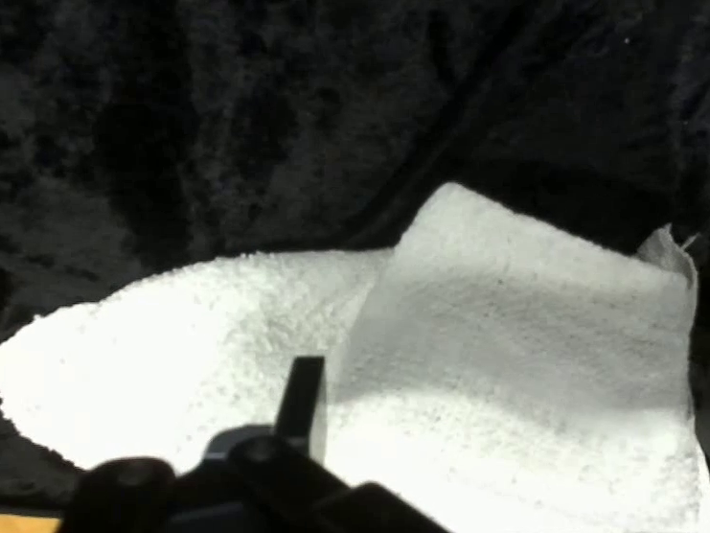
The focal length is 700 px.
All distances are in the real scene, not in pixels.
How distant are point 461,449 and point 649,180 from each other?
0.087 m

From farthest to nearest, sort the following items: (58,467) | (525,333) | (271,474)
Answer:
(58,467) → (525,333) → (271,474)

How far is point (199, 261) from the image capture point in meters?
0.207

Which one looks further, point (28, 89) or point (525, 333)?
point (28, 89)

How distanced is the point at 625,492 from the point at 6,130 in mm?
184

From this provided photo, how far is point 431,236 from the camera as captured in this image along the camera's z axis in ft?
0.545

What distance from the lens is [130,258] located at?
20.8 cm

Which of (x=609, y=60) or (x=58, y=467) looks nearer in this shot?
(x=609, y=60)

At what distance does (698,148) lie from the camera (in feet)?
0.592

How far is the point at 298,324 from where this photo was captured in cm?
18.6

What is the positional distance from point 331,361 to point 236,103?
7.1 cm

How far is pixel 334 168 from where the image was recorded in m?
0.192

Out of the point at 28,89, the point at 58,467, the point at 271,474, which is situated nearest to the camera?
the point at 271,474

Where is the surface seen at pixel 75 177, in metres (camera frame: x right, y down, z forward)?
(-0.077, -0.024, 0.197)

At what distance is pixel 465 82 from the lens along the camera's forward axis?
0.177m

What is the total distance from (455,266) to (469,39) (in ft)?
0.184

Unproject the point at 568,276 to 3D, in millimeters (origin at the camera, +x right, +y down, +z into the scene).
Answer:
(48, 2, 156)

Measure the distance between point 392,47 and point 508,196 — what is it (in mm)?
50

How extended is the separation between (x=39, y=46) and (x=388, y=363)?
11.7 centimetres

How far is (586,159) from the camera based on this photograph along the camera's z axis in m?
0.184

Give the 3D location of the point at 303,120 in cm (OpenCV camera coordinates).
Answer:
(-1.3, -3.8, 18.5)

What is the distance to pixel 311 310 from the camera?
0.187 meters

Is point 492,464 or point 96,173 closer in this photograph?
point 492,464
